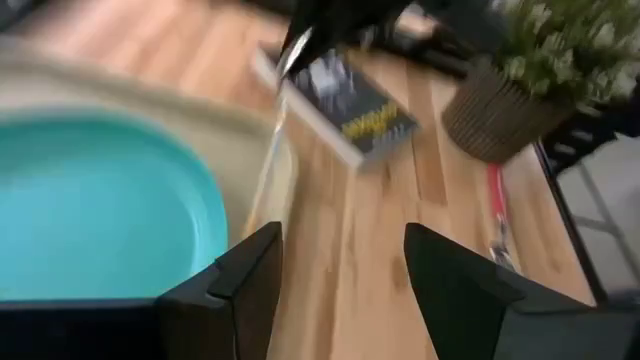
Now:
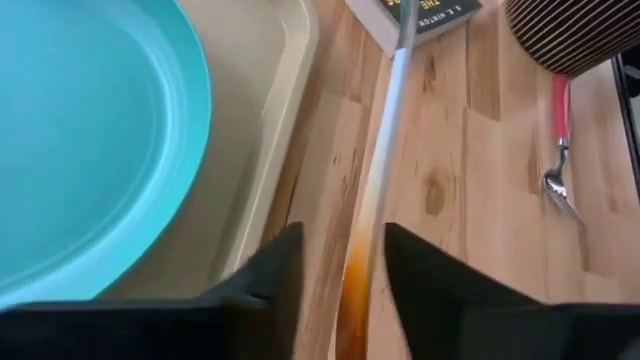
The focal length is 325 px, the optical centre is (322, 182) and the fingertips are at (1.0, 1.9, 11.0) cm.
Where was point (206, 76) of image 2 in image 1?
[220, 201]
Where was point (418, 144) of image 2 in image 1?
[382, 236]
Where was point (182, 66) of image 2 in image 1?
[204, 200]
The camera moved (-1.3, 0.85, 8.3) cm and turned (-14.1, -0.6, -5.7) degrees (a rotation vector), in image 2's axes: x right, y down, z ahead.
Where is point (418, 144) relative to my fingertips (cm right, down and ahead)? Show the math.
Same point in image 1: (382, 236)
Lens distortion: small
Without the rotation = (382, 236) rotated by (14.1, 0.6, 5.7) degrees = (383, 161)
Shift in x = 383 - 418 = -35 px
Pixels from centre = 383 - 322 = 61 px
Depth = (focal length * move right - pixels from centre * move ahead) / shift = (325 * (-1.3) - 61 * 8.3) / (-35) = (-422.5 - 506.3) / (-35) = -928.8 / (-35) = 26.5 cm
Right of the camera = (x - centre x) * depth / focal length = (418 - 322) * 26.5 / 325 = 7.8 cm
Down from the camera = (y - centre y) * depth / focal length = (144 - 182) * 26.5 / 325 = -3.1 cm
Offset = (right, down, depth) - fingertips = (7.8, -3.1, 26.5) - (1.0, 1.9, 11.0) = (6.8, -5.0, 15.5) cm
Between the fingers? no
